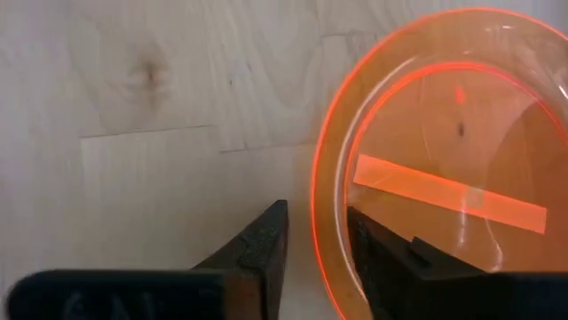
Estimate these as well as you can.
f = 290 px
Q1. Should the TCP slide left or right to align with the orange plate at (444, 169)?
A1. right

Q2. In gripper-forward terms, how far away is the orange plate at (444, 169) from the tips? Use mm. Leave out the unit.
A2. 18

